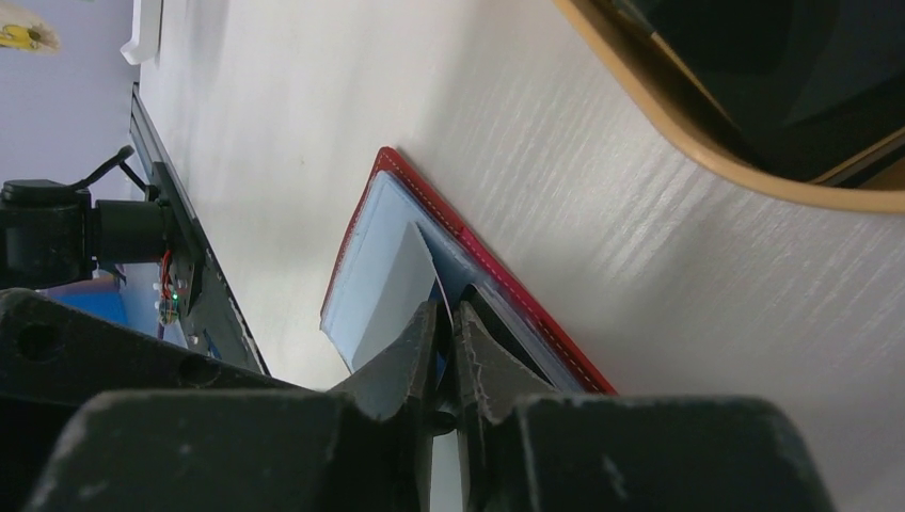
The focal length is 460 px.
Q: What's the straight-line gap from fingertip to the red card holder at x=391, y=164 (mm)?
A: 72 mm
